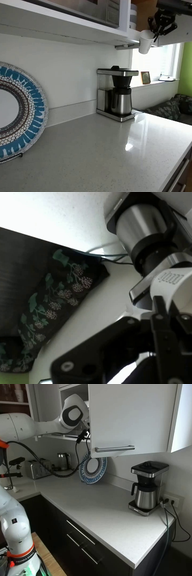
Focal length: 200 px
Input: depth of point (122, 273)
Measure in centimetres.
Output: 97.3 centimeters
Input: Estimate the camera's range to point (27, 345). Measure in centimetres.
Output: 169.2 centimeters
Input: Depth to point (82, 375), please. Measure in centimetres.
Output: 8.6 centimeters
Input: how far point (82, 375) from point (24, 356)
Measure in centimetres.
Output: 194.4 centimeters
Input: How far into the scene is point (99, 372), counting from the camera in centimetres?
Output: 8.7 centimeters
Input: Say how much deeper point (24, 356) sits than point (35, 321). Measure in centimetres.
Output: 35.6 centimeters
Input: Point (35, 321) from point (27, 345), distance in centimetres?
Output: 32.6 centimeters
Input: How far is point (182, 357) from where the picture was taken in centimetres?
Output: 8.0 centimeters
